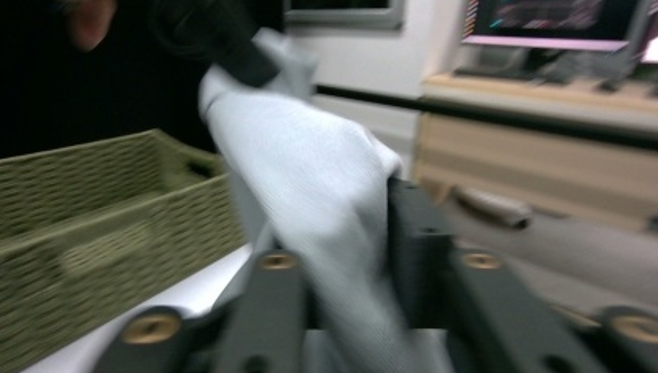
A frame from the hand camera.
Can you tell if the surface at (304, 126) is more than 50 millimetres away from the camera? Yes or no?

yes

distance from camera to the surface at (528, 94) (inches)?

Roughly 46.4 inches from the viewpoint.

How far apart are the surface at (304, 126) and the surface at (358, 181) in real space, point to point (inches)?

About 0.8 inches apart.

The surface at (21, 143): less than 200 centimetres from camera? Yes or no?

yes

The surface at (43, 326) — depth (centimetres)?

Looks like 32.1 centimetres.

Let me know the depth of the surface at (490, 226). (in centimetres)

Approximately 177.1 centimetres.

